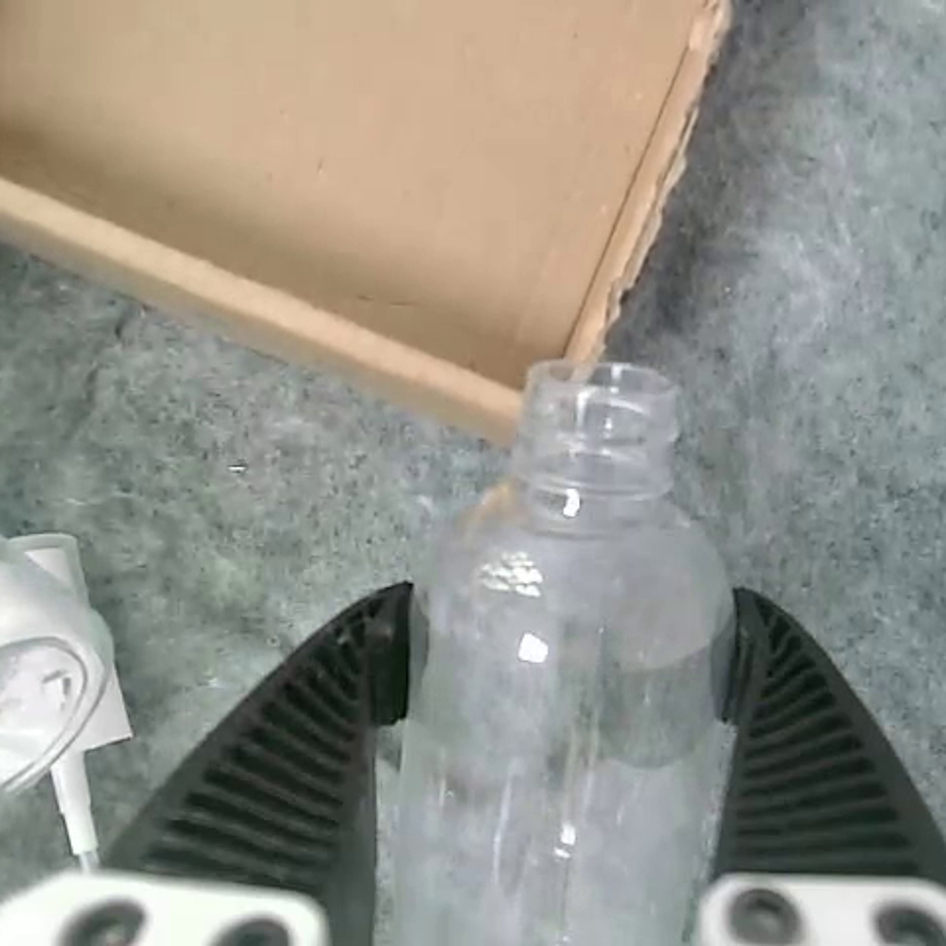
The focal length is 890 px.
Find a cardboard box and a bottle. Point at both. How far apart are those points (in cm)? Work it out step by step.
Cardboard box: at (405, 196), depth ≈ 18.6 cm
Bottle: at (562, 773), depth ≈ 12.0 cm
Difference across the image ≈ 10.4 cm
Depth difference = 18.6 − 12.0 = 6.6 cm
Total distance = √(difference across the image² + depth difference²) = √(10.4² + 6.6²) = 12.3 cm
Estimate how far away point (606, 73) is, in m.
0.191
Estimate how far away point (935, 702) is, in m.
0.184
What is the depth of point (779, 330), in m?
0.188
